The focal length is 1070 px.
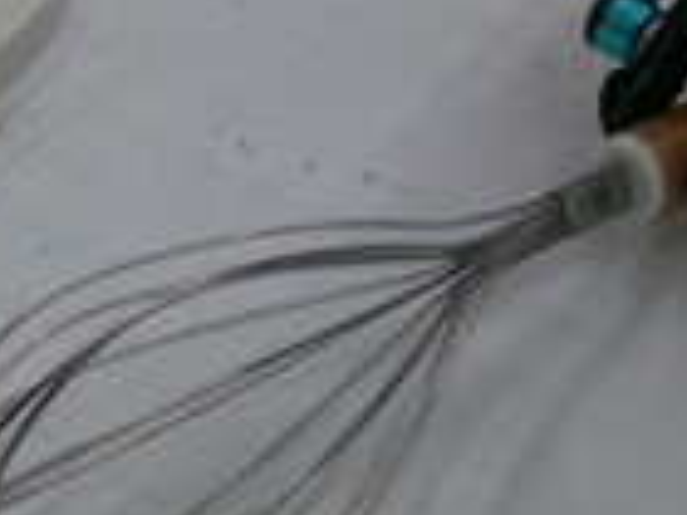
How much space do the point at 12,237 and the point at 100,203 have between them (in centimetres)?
2.1

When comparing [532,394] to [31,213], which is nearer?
[532,394]

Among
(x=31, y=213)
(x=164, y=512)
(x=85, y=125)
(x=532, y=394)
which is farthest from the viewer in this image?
(x=85, y=125)

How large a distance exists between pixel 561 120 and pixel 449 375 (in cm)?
9.7

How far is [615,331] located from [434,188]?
0.178 feet

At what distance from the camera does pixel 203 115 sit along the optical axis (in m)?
0.259

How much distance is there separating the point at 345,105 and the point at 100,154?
2.50 inches

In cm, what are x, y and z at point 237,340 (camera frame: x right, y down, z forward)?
(-2.0, 1.6, 20.6)

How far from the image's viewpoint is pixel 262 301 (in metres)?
0.214

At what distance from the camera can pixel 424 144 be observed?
26.0 cm

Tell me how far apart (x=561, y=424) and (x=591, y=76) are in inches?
4.94

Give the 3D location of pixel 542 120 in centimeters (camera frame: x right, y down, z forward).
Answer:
(5.1, -3.6, 27.2)

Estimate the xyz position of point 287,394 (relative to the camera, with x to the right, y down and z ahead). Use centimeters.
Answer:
(-1.0, 2.5, 19.7)

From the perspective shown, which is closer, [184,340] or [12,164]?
[184,340]

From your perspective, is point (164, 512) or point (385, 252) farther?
point (385, 252)

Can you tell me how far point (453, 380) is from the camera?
8.05 inches

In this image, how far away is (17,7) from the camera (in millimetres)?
268

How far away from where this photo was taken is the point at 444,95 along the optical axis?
277 millimetres

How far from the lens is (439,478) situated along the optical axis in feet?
0.615

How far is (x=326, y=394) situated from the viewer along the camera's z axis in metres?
0.198

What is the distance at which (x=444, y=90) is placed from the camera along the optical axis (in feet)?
0.912

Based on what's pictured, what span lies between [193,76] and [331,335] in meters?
0.094

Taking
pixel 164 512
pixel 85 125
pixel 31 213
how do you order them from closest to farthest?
pixel 164 512 → pixel 31 213 → pixel 85 125
